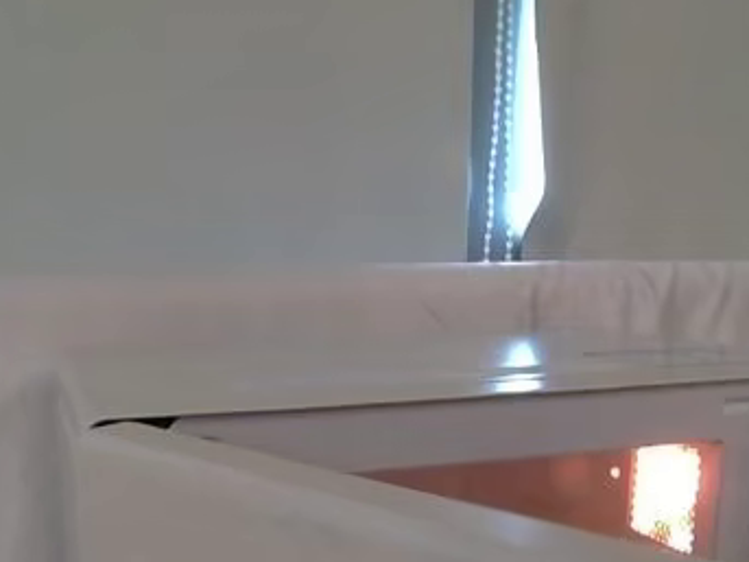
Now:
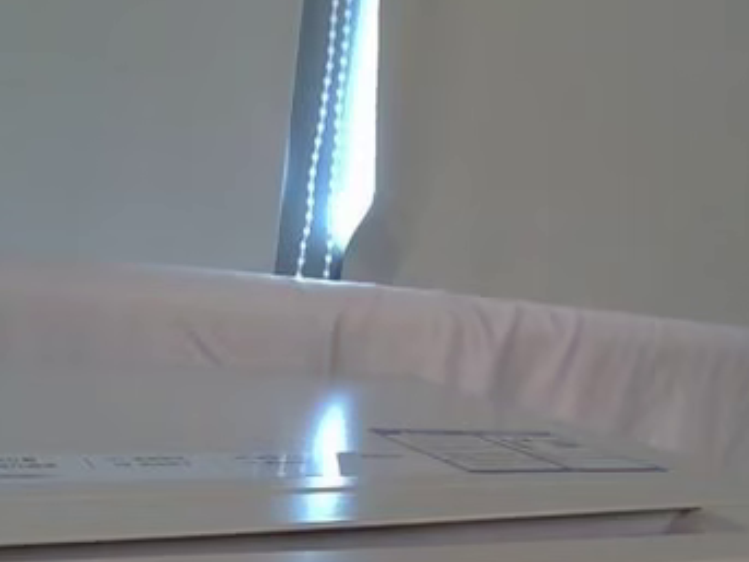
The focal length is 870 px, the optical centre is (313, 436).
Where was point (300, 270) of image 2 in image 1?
[487, 256]
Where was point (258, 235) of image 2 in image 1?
[447, 232]
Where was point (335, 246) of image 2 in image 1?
[514, 233]
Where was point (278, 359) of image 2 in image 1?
[492, 324]
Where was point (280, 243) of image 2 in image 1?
[469, 237]
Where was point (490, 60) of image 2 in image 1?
[633, 61]
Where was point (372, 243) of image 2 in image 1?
[546, 227]
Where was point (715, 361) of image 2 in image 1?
out of view
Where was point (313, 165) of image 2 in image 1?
[491, 171]
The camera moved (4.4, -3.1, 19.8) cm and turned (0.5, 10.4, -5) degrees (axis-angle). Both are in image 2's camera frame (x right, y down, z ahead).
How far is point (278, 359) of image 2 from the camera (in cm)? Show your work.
In image 1: (492, 324)
Lens distortion: small
With the camera's turn undone = (492, 324) rotated by (-0.5, -10.4, 5) degrees = (340, 343)
Disparity in x = 340 - 278 = 62 px
Pixels from centre = 340 - 313 = 27 px
Depth = (focal length × move right - pixels from centre × move ahead) / disparity = (870 × 4.4 - 27 × 19.8) / 62 = (3828 - 534.6) / 62 = 3293.4 / 62 = 53.1 cm
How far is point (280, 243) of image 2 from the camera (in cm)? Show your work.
In image 1: (469, 237)
Lens distortion: small
With the camera's turn undone = (469, 237) rotated by (-0.5, -10.4, 5) degrees = (326, 256)
Disparity in x = 326 - 280 = 46 px
Pixels from centre = 326 - 313 = 13 px
Depth = (focal length × move right - pixels from centre × move ahead) / disparity = (870 × 4.4 - 13 × 19.8) / 46 = (3828 - 257.4) / 46 = 3570.6 / 46 = 77.6 cm
